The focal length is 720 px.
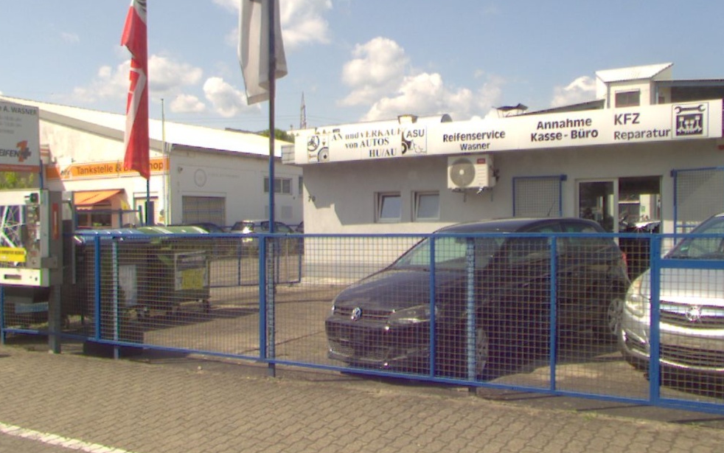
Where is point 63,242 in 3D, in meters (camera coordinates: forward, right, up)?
(8.03, -3.34, -0.17)

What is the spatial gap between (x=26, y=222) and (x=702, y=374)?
6801mm

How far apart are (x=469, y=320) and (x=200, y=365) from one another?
2.95 m

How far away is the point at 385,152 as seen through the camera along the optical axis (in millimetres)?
15853

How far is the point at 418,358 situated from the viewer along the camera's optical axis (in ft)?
21.0

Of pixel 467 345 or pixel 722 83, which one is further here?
pixel 722 83

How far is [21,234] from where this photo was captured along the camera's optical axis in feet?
25.8

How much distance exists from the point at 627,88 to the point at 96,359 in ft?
245

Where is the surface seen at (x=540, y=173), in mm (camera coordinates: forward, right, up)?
(14848, 3633, 1041)

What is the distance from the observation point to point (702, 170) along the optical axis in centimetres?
1311

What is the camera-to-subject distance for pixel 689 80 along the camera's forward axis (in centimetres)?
7162

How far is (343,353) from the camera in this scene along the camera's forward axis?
6.78 m

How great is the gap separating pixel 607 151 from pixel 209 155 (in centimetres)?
2151

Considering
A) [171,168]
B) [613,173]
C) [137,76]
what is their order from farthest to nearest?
[171,168], [613,173], [137,76]

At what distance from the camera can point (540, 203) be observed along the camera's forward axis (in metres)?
14.8

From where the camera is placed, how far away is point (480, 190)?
15.5m

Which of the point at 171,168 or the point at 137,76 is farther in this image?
the point at 171,168

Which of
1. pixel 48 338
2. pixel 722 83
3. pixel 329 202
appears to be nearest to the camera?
pixel 48 338

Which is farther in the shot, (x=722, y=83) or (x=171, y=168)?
(x=722, y=83)

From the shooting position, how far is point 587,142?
13658 millimetres

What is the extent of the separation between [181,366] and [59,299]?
1.91m

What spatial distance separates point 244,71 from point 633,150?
9680mm

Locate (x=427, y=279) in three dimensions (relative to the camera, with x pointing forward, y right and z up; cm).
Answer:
(571, 52, -41)
